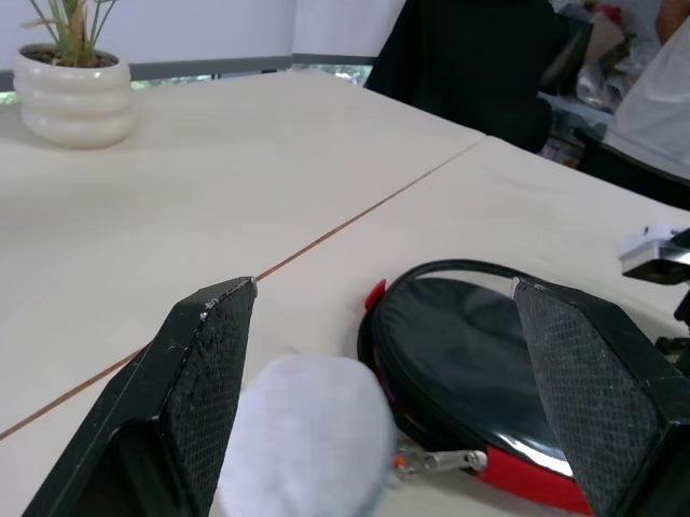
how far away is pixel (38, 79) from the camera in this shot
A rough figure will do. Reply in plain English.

Pixel (38, 79) sits about 14 inches away.

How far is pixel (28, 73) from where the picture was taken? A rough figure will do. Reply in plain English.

Maybe 14 inches.

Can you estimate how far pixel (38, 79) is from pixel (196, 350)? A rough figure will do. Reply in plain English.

They're about 16 inches apart.

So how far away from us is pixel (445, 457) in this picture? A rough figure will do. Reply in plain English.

Roughly 8 inches from the viewpoint.

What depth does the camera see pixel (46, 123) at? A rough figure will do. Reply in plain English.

I'd say 15 inches.

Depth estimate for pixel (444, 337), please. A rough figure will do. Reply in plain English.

10 inches or so.

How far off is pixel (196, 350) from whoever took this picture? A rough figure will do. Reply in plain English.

About 3 inches.

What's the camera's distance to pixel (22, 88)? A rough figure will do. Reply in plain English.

Around 15 inches.

